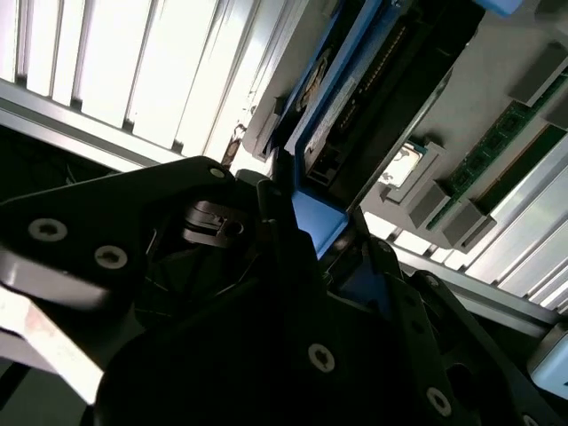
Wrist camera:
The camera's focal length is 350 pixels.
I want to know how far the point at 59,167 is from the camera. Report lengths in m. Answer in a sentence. The depth of the point at 59,167 is 1.201m.
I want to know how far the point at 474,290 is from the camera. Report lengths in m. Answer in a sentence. The estimated depth of the point at 474,290 from the camera is 0.344m.
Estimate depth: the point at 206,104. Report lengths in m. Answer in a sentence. Relative to the camera, the point at 206,104 sits at a depth of 0.259m.
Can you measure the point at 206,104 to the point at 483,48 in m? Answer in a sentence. Between the point at 206,104 and the point at 483,48, the distance is 0.192m.
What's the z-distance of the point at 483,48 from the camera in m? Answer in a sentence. The depth at the point at 483,48 is 0.227m.
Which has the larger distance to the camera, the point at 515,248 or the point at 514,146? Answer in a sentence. Of the point at 515,248 and the point at 514,146, the one farther from the camera is the point at 515,248.
